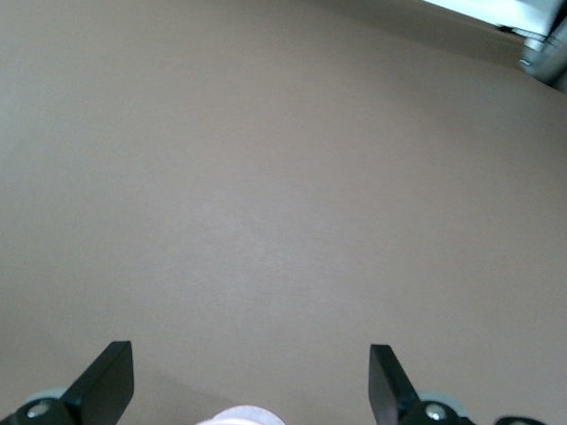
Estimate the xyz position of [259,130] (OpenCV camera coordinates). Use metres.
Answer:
(-0.024, -0.082, 0.400)

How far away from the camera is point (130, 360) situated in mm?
150

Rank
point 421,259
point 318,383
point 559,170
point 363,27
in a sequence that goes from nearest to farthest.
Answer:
point 318,383, point 421,259, point 559,170, point 363,27

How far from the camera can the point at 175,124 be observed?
40.4 cm

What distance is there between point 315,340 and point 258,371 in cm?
5.2

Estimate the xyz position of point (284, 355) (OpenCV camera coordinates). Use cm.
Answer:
(0.1, 11.7, 32.8)

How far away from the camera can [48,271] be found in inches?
13.91

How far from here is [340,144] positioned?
0.393 m

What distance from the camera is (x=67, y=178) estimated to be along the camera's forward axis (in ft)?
1.261

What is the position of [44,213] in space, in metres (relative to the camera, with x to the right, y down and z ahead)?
(-0.223, 0.001, 0.372)

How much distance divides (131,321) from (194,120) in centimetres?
20.1

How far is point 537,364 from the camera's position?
32.4cm

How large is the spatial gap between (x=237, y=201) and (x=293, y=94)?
130mm

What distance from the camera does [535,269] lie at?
35.0 cm

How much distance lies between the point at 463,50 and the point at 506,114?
0.087 meters

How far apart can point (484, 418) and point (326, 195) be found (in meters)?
0.220

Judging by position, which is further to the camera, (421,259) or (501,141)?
(501,141)

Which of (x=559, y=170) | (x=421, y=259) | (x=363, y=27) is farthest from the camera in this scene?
(x=363, y=27)

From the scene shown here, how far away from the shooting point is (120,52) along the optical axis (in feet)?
1.430

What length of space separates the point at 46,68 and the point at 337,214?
1.149ft

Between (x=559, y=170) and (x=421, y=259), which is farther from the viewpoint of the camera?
(x=559, y=170)

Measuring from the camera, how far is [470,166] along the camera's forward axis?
1.259 feet
